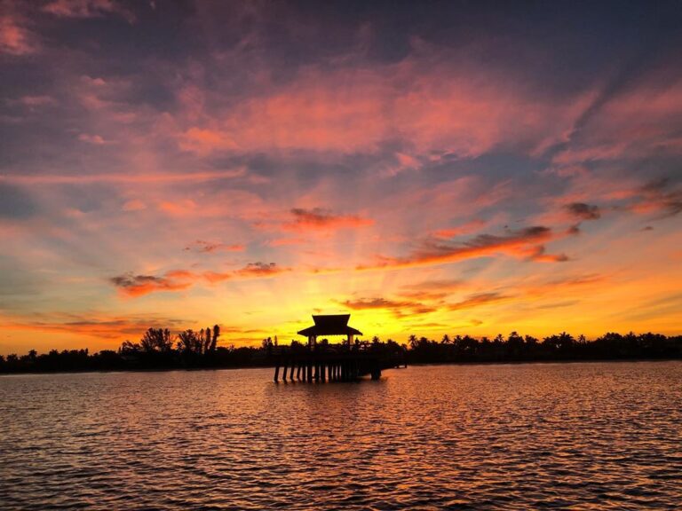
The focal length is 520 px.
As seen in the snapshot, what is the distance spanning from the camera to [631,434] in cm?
2809

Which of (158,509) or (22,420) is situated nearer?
(158,509)

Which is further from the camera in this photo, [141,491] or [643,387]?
[643,387]

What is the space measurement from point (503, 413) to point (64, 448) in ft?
94.0

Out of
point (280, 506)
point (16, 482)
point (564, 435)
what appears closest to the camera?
point (280, 506)

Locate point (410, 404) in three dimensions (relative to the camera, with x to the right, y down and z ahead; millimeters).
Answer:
(6233, 13300, 46688)

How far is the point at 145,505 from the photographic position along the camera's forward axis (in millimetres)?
16641

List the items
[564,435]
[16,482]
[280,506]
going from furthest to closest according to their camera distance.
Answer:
[564,435], [16,482], [280,506]

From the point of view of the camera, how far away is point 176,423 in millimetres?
37281

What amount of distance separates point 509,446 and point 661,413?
62.2 ft

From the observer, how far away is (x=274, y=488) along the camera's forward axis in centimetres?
1823

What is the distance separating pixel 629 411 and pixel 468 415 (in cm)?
1230

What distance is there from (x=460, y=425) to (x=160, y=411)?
1086 inches

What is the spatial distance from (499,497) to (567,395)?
43.2m

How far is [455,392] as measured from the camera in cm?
6200

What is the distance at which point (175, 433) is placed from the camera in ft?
106

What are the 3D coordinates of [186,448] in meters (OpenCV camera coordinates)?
(-7.93, 9.89, 26.73)

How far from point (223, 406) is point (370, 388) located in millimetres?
21192

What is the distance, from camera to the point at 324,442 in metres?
26.7

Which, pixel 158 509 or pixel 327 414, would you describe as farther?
pixel 327 414

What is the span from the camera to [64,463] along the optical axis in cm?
2373

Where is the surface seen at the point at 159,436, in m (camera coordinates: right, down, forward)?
(-10.77, 10.77, 30.97)

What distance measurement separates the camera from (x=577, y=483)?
706 inches
